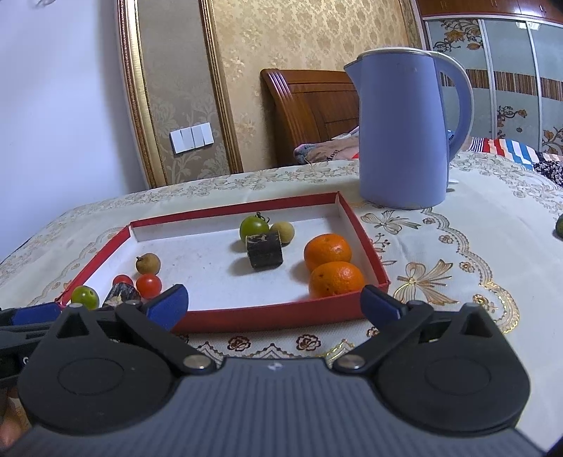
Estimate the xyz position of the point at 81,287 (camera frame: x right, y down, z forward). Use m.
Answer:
(-0.212, 0.071, 0.225)

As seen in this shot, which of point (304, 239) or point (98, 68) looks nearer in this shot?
point (304, 239)

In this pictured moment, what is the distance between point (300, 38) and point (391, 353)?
5.298 feet

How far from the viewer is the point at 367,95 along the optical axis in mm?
332

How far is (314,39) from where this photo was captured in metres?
1.293

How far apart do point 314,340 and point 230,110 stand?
3.494ft

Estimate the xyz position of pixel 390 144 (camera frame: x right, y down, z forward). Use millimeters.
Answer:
(162, -110, 330)

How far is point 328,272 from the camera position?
191mm

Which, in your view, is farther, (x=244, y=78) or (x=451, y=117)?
(x=451, y=117)

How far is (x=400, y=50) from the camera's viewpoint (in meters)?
0.266

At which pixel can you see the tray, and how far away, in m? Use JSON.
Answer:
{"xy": [281, 318], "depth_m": 0.185}

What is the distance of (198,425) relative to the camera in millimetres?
36

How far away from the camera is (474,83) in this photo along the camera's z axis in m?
2.186

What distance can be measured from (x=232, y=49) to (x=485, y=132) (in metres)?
3.169

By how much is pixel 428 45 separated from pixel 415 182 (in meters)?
3.562

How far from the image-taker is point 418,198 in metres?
0.338

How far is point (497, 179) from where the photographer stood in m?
0.389

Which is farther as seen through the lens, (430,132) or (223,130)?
(223,130)
